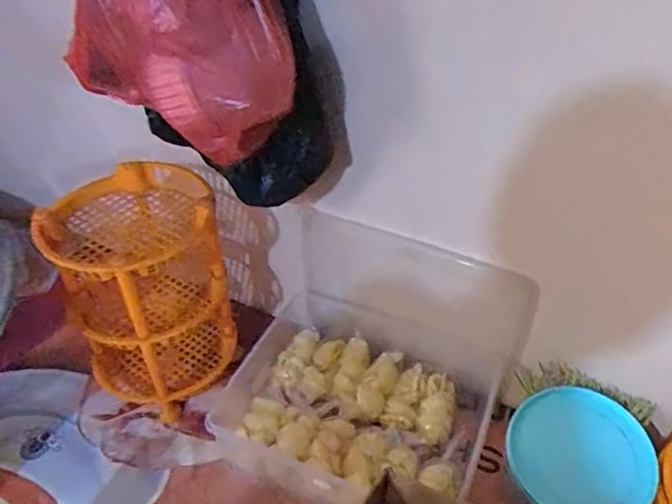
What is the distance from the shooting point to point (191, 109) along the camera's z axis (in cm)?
61.7

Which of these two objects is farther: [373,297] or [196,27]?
[373,297]

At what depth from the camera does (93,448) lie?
89.0cm

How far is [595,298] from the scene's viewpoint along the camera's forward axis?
0.766 meters

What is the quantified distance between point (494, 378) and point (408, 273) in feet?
0.694

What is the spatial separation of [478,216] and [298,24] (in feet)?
1.162

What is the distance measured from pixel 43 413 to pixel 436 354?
2.076 feet

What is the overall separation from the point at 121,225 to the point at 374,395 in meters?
0.452

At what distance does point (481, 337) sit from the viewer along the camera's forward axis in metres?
0.885

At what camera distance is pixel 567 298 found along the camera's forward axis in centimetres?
78.2

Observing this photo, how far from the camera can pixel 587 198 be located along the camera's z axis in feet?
2.387

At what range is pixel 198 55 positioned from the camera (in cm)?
60.8

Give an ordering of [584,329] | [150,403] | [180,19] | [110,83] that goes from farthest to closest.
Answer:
[150,403]
[584,329]
[110,83]
[180,19]

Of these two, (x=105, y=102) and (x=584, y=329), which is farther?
(x=105, y=102)

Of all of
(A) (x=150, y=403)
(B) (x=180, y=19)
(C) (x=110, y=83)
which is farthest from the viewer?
(A) (x=150, y=403)

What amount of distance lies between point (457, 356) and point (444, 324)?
59mm

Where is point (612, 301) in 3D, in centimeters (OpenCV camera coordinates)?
(37.5, 6.7, 76.0)

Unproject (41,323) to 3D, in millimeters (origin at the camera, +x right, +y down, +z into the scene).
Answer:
(-510, 124, 1035)

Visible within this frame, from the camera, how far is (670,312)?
2.403 feet

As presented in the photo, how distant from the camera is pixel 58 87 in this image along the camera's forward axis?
131.4 cm

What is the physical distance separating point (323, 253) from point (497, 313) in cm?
29.2

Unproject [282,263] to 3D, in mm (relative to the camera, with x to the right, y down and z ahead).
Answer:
(-90, 20, 998)

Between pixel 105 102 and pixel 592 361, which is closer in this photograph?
pixel 592 361
